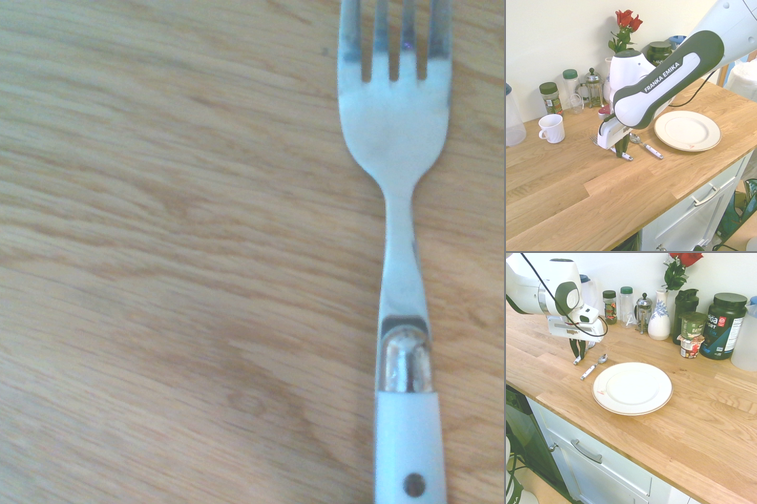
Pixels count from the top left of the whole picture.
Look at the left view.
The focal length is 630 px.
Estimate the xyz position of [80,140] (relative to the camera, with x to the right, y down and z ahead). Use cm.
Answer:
(-4.4, -2.9, 16.5)

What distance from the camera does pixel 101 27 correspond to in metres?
0.167

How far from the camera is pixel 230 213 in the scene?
160 millimetres

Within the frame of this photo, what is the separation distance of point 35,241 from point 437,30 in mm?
113

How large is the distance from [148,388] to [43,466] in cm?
3.1

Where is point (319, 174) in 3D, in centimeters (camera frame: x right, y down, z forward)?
(1.7, -1.9, 15.9)

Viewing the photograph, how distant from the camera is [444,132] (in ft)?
0.504

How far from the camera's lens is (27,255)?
0.534 ft

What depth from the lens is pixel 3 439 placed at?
15.8 cm

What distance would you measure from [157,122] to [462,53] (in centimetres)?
7.9

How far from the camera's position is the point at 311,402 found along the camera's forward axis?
0.153m

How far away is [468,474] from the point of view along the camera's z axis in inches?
5.83

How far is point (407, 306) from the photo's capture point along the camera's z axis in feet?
0.474

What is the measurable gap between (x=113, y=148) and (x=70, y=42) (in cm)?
3.0

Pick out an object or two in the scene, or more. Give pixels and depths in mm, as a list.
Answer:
- fork (397, 263): 148 mm
